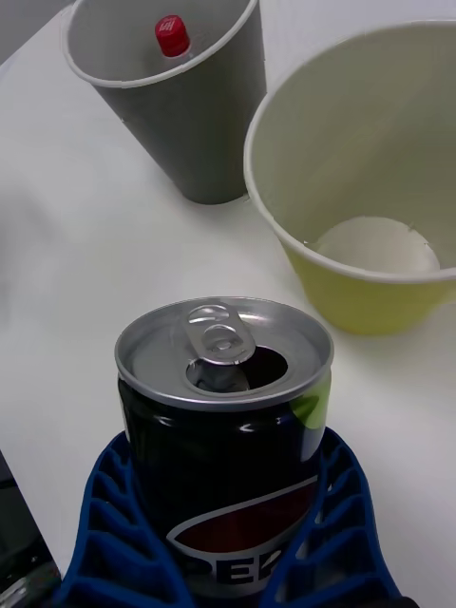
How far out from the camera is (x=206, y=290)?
0.489 m

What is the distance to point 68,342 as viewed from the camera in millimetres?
511

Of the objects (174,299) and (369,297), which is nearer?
(369,297)

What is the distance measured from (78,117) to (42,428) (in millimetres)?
538

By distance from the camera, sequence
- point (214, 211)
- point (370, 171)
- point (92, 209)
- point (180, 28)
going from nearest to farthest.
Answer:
point (180, 28), point (370, 171), point (214, 211), point (92, 209)

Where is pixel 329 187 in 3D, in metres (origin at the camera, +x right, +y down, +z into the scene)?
(0.117, -0.133, 0.415)

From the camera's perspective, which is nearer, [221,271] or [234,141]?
[234,141]

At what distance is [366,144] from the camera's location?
366 millimetres

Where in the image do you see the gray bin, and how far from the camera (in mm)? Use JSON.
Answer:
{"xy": [166, 96], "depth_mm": 340}

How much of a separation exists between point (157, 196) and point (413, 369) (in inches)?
16.43

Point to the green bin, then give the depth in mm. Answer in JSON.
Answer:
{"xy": [371, 181], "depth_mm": 415}

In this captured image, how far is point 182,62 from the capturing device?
385 mm

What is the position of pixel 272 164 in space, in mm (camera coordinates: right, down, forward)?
(41, -120, 316)

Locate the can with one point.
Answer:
[225, 418]

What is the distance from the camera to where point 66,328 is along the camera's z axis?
0.520m

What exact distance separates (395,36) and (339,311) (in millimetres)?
218

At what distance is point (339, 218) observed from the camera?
46.7cm

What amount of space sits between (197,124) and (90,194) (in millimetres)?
284

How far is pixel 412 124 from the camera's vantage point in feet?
1.099

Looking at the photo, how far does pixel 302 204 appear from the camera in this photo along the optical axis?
40.6cm
